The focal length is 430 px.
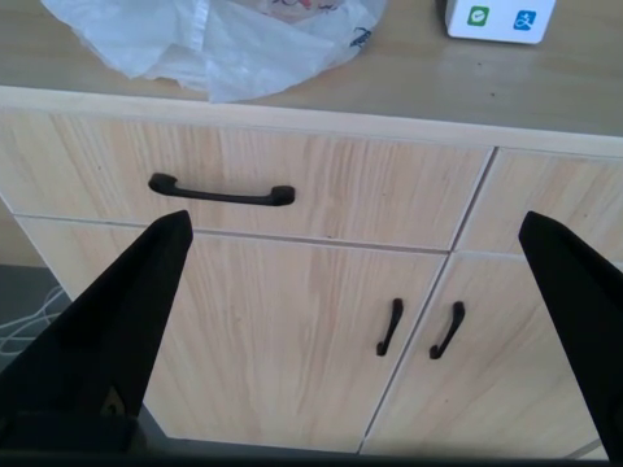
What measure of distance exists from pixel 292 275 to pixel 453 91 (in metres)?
0.249

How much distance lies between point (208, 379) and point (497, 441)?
0.594 m

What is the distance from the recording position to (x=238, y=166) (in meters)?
0.376

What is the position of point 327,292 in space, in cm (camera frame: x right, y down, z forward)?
(1.9, 7.0, 50.2)

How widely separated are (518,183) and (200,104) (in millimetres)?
266

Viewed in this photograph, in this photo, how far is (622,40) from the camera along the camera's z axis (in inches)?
17.97

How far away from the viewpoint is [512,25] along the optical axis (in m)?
0.412

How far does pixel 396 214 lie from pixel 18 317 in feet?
4.151

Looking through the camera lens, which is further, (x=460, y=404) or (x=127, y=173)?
(x=460, y=404)

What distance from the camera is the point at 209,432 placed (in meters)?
0.930

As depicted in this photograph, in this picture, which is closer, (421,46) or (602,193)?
(602,193)

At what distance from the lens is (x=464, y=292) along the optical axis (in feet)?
1.586

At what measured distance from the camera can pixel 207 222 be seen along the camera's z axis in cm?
43.0

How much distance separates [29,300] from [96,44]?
124.6cm

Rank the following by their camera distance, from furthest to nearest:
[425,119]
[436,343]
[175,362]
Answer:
[175,362]
[436,343]
[425,119]

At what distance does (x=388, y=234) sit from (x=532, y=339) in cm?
28.5

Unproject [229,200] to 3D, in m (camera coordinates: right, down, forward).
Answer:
(-0.071, -0.028, 0.381)

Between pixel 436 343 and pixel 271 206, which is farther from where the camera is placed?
pixel 436 343

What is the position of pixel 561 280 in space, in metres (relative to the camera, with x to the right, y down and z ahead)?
(0.062, 0.012, 0.106)

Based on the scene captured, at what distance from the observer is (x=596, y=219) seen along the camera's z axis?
1.273 feet

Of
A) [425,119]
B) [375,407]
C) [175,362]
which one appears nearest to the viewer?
[425,119]

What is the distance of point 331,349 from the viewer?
1.982ft

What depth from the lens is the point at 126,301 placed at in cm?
9.1
